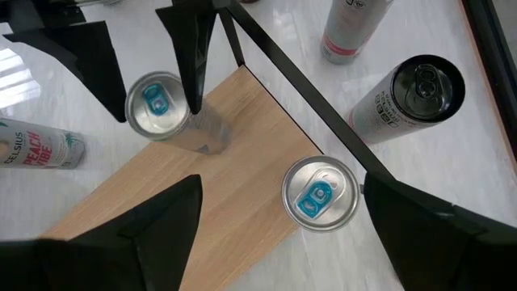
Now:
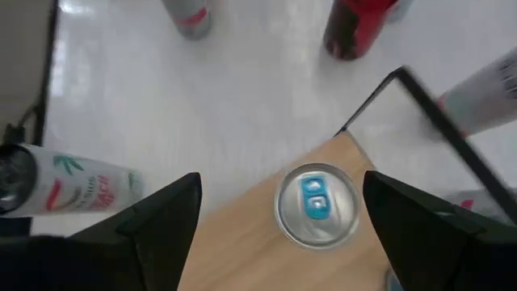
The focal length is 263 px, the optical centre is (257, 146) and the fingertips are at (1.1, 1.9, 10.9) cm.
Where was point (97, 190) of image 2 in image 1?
[27, 144]
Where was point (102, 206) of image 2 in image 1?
[39, 160]
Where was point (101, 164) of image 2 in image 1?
[30, 124]
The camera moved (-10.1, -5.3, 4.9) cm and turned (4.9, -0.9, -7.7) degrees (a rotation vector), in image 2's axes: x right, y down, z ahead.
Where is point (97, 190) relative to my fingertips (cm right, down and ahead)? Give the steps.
Same point in image 1: (27, 144)
Lens distortion: small
Without the rotation = (27, 144) rotated by (-4.9, 0.9, 7.7) degrees = (35, 136)
Shift in x = 35 - 97 = -62 px
Pixels from centre = 35 - 257 = -222 px
Depth = (focal length × move right - pixels from centre × move ahead) / shift = (263 × (-10.1) - (-222) × 4.9) / (-62) = (-2656.3 - (-1087.8)) / (-62) = -1568.5 / (-62) = 25.3 cm
Right of the camera ≈ -15.6 cm
Down from the camera ≈ 4.3 cm
From the fingertips = (right, down, depth) - fingertips = (-15.6, 4.3, 25.3) - (1.1, 1.9, 10.9) = (-16.7, 2.4, 14.4) cm
Is that point where the fingertips would close? no
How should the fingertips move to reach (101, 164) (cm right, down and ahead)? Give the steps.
Same point in image 1: (30, 124)
Lens distortion: small
Without the rotation = (30, 124) rotated by (-4.9, 0.9, 7.7) degrees = (42, 117)
Shift in x = 42 - 101 = -59 px
Pixels from centre = 42 - 257 = -215 px
Depth = (focal length × move right - pixels from centre × move ahead) / shift = (263 × (-10.1) - (-215) × 4.9) / (-59) = (-2656.3 - (-1053.5)) / (-59) = -1602.8 / (-59) = 27.2 cm
Right of the camera ≈ -16.3 cm
Down from the camera ≈ 1.9 cm
From the fingertips = (right, down, depth) - fingertips = (-16.3, 1.9, 27.2) - (1.1, 1.9, 10.9) = (-17.4, 0.0, 16.3) cm
Is that point where the fingertips would close? no
